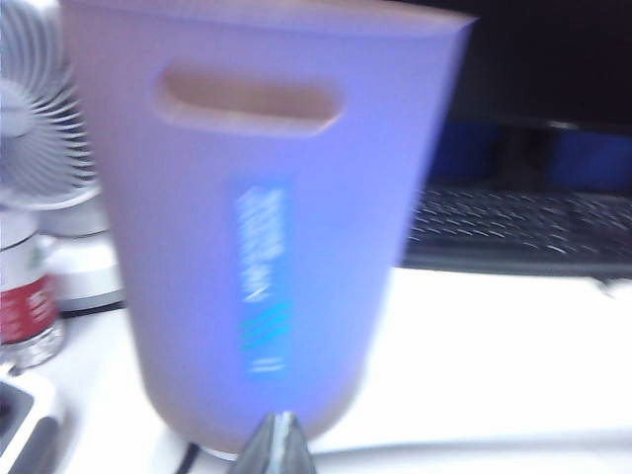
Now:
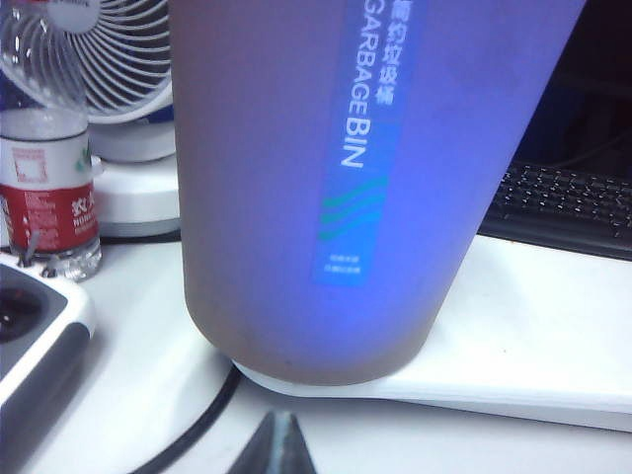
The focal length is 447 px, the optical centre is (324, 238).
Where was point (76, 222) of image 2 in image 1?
[35, 312]
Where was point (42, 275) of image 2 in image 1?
[10, 374]
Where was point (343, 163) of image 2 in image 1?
[250, 297]
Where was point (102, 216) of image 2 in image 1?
[59, 295]
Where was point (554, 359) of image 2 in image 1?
[465, 390]
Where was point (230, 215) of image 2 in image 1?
[167, 334]
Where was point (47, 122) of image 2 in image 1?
[0, 234]
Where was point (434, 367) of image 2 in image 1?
[364, 415]
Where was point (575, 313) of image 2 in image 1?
[486, 340]
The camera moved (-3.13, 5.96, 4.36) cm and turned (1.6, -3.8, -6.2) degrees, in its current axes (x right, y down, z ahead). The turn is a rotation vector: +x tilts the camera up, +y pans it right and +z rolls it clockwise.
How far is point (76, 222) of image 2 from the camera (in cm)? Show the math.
Same point in image 1: (35, 312)
Lens distortion: small
Corrected for the turn = (35, 312) rotated by (-1.6, 3.8, 6.2) degrees = (68, 293)
Shift in y = 293 − 222 = 71 px
Pixels from centre = 293 − 238 = 55 px
Depth = (focal length × move down − pixels from centre × move ahead) ÷ shift = (447 × 5.96 − 55 × 4.36) ÷ 71 = (2664.12 − 239.8) ÷ 71 = 2424.32 ÷ 71 = 34.1 cm
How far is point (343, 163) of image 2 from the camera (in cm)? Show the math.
Same point in image 1: (250, 297)
Lens distortion: small
Corrected for the turn = (250, 297) rotated by (-1.6, 3.8, 6.2) degrees = (273, 302)
Shift in y = 302 − 163 = 139 px
Pixels from centre = 302 − 238 = 64 px
Depth = (focal length × move down − pixels from centre × move ahead) ÷ shift = (447 × 5.96 − 64 × 4.36) ÷ 139 = (2664.12 − 279.04) ÷ 139 = 2385.08 ÷ 139 = 17.2 cm
